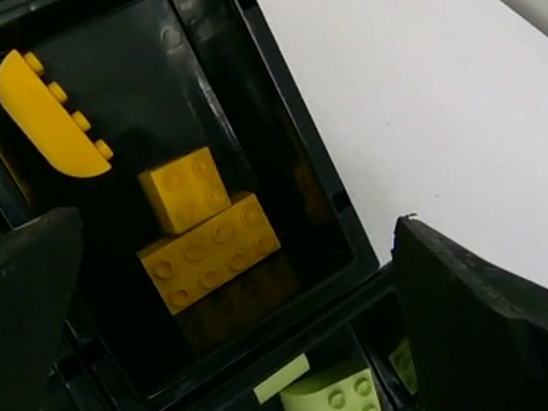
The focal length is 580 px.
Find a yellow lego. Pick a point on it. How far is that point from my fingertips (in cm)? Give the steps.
Where the fingertips would meet: at (233, 226), depth ~ 14.9 cm
Yellow lego: at (187, 266), depth ~ 27.0 cm
Ahead = object depth - fingertip depth = 27.0 - 14.9 = 12.1 cm
Right of the fingertips ~ -2.7 cm
Down from the fingertips ~ 3.2 cm
Straight-line distance = sqrt(ahead**2 + right**2 + down**2) = sqrt(12.1**2 + (-2.7)**2 + 3.2**2) = 12.8 cm
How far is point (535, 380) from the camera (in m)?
0.072
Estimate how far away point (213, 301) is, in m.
0.272
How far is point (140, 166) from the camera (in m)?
0.285
